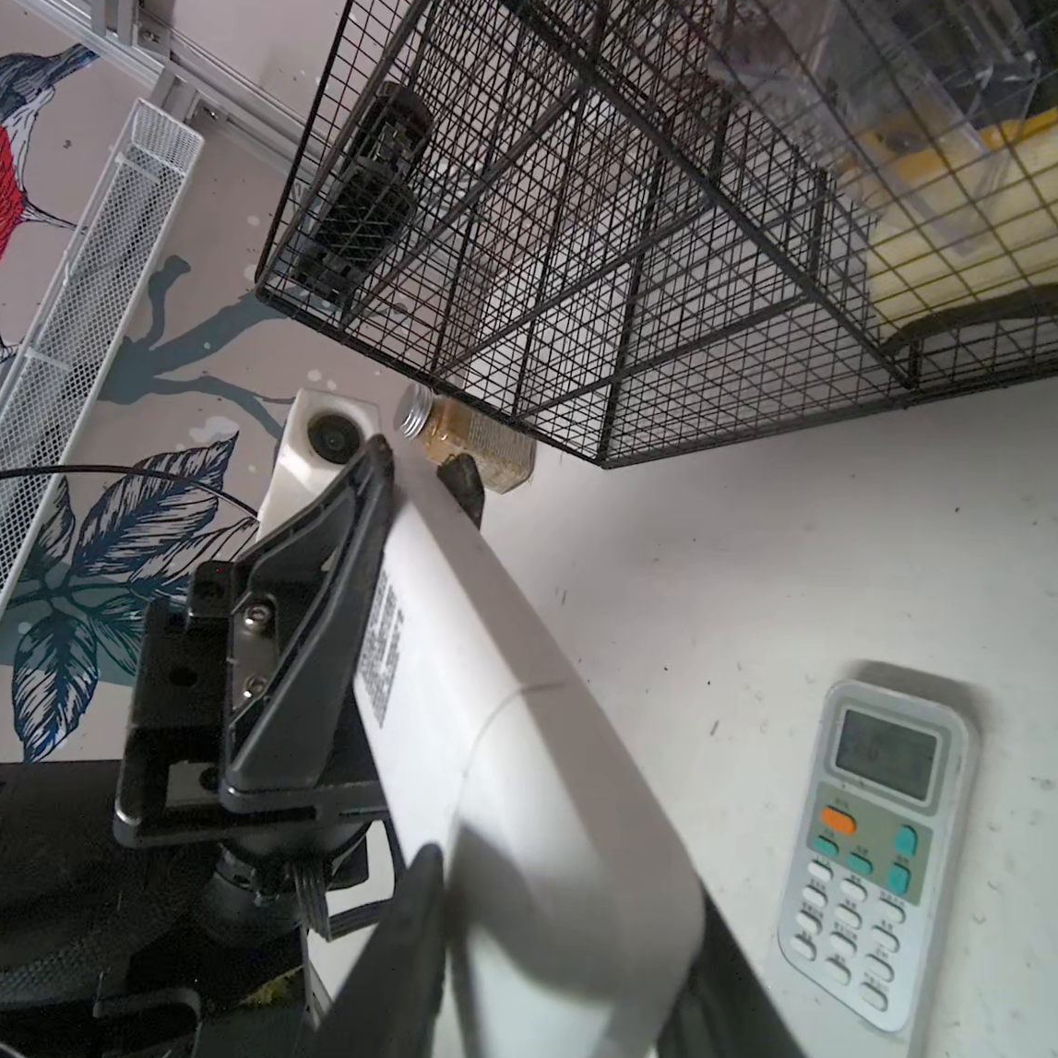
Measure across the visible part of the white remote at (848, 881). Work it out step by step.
True span ≈ 5.5 cm
Opposite edges: (789, 870), (946, 900)
Apparent span = √((946 - 789)² + (900 - 870)²) = 160 px
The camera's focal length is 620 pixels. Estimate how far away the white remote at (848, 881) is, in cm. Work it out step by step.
Depth = focal length · true span / apparent span = 620 · 5.5 / 160 = 21.3 cm
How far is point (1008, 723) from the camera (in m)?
0.22
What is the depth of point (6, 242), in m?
0.54
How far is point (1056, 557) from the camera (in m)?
0.23
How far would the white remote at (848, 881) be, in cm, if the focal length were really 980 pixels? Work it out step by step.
Depth = focal length · true span / apparent span = 980 · 5.5 / 160 = 33.7 cm
